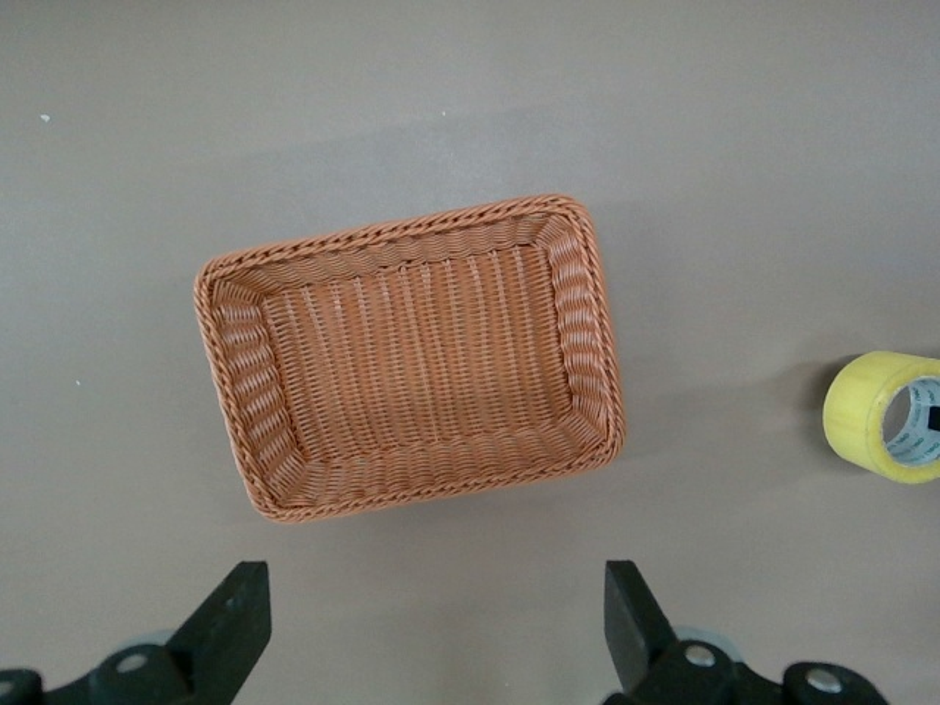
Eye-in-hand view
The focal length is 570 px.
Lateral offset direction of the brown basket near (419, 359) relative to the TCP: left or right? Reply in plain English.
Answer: Confirmed: left.
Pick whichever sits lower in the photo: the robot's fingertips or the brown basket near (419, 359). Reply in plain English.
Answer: The robot's fingertips are lower in the photo.
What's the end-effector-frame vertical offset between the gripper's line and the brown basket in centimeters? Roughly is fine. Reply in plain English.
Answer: About 3 cm up.
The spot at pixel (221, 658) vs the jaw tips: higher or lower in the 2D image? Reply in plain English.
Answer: The spot at pixel (221, 658) is lower in the 2D image.
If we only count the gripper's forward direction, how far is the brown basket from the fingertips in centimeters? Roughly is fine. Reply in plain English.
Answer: The brown basket: 38 cm.
